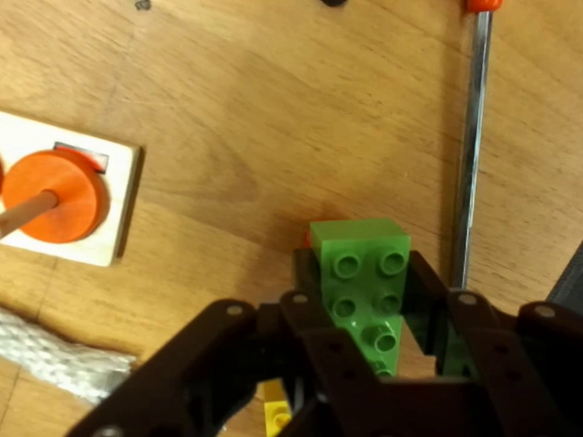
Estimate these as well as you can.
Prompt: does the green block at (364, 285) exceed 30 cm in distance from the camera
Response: No.

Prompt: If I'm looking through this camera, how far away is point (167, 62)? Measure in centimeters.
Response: Around 18.0 cm.

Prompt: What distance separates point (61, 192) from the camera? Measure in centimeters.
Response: Around 16.7 cm.

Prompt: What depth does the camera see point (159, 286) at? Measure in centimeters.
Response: Around 20.5 cm.

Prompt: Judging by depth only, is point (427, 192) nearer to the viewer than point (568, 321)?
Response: No.

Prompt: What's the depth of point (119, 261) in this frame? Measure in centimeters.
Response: Around 20.0 cm.

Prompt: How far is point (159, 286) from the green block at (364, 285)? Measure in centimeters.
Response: Around 9.9 cm.

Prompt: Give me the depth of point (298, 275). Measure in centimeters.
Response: Around 14.6 cm.

